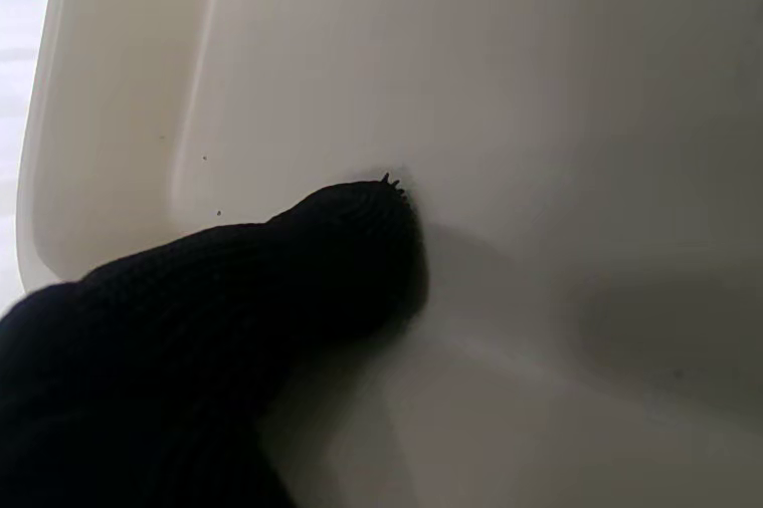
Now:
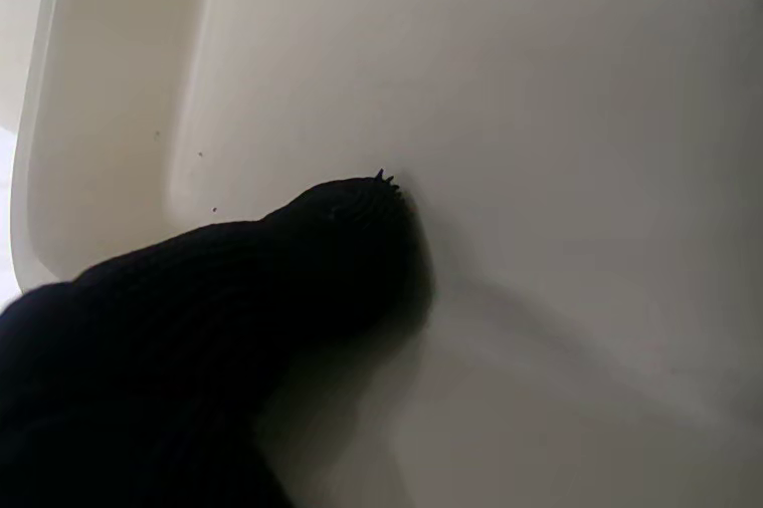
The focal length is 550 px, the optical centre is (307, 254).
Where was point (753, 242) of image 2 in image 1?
[618, 117]
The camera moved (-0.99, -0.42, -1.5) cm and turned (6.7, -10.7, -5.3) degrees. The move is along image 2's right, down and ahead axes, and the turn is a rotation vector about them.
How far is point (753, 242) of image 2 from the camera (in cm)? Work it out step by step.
In image 1: (618, 117)
Lens distortion: small
With the camera's turn undone = (618, 117) rotated by (-6.7, 10.7, 5.3) degrees = (773, 207)
Shift in y = 207 - 242 = -35 px
Pixels from centre = 207 - 254 = -47 px
Depth = (focal length * move down - pixels from centre * move ahead) / shift = (550 * (-0.42) - (-47) * (-1.5)) / (-35) = (-231 - 70.5) / (-35) = -301.5 / (-35) = 8.6 cm
